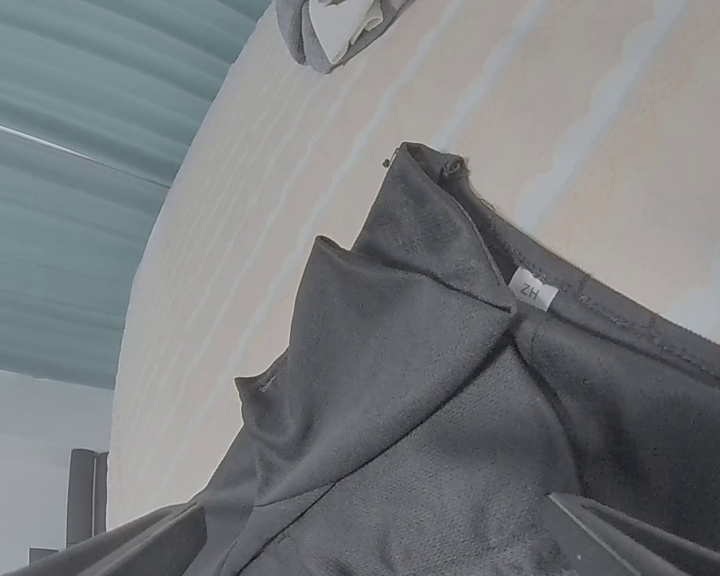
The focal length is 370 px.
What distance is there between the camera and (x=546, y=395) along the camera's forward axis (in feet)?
0.354

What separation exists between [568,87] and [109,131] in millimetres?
1722

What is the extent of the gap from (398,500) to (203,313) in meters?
0.377

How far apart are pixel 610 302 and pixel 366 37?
0.306 metres

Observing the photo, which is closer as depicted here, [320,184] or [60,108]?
[320,184]

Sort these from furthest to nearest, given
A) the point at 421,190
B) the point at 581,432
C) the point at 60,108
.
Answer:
the point at 60,108 → the point at 421,190 → the point at 581,432

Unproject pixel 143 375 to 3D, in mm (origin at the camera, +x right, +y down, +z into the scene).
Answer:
(-449, 175, 691)

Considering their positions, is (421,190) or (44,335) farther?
(44,335)

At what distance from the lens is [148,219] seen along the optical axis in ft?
5.390

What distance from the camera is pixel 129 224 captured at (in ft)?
5.314

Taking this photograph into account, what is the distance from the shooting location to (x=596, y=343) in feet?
0.328

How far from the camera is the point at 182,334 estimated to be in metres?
0.499

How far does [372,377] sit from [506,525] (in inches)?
3.14

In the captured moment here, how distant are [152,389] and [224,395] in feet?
1.187

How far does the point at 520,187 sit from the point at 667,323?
8.1cm

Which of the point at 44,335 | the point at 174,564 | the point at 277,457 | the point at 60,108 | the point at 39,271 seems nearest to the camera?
the point at 174,564

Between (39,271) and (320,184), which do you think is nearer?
(320,184)

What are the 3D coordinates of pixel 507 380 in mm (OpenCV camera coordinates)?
(50, 31, 120)

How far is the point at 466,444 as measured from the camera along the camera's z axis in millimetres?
120

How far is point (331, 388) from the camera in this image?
178mm

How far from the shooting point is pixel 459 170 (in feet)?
0.569

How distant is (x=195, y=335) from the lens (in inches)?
17.67

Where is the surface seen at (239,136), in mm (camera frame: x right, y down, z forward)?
(-199, -254, 586)
